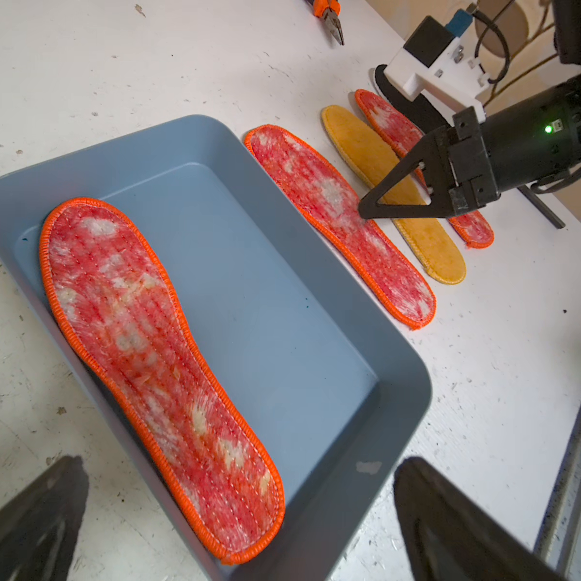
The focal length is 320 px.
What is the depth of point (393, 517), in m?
0.22
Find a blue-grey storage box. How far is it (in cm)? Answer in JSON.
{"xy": [331, 321], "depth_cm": 26.5}
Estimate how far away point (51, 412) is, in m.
0.18
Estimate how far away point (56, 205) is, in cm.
22.4
